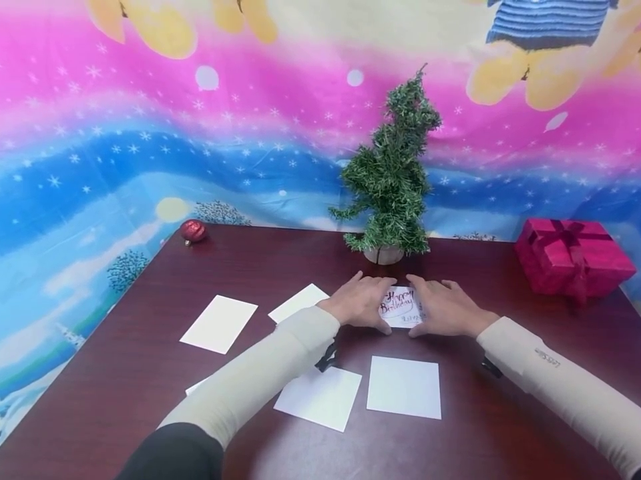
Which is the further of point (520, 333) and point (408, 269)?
point (408, 269)

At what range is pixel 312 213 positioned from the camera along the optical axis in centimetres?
74.7

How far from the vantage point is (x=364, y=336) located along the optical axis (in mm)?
551

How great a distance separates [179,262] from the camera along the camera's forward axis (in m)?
0.729

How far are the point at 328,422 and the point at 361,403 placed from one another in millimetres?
55

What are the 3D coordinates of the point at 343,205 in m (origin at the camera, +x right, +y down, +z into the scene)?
(0.053, -0.087, 0.711)

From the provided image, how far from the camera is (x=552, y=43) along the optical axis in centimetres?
39.7

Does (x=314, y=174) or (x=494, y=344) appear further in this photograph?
(x=314, y=174)

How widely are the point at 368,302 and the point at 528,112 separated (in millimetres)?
432

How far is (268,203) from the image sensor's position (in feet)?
2.378

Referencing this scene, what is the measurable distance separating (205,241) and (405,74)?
576mm

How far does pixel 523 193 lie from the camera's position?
633 mm

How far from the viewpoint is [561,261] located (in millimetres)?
534

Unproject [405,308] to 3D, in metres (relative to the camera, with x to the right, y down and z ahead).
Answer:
(0.157, 0.140, 0.563)

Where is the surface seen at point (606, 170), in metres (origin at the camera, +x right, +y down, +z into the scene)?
(0.544, -0.147, 0.538)

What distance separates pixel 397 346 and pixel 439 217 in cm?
35.3

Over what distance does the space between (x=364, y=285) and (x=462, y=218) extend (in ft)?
1.119

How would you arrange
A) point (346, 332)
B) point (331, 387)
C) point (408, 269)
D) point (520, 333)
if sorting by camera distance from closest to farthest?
point (520, 333) < point (331, 387) < point (346, 332) < point (408, 269)

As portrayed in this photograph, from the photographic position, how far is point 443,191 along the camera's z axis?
2.144 ft

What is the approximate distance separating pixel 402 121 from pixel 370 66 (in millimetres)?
132

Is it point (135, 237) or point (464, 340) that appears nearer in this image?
point (464, 340)

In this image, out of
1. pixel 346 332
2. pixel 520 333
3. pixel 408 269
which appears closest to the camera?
pixel 520 333

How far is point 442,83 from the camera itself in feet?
1.656
